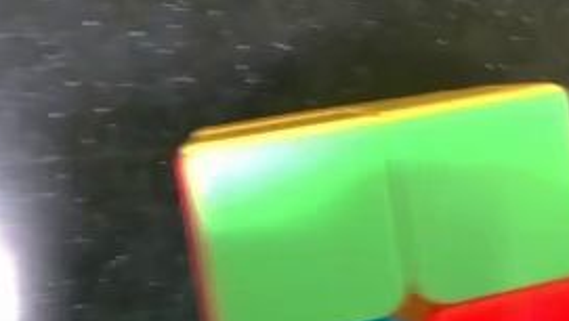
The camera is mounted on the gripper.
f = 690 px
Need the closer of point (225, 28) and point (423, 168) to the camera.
point (423, 168)
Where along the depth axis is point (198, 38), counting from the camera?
0.136 meters
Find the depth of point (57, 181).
0.140 meters
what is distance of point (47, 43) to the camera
0.136 meters
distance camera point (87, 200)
0.141 meters
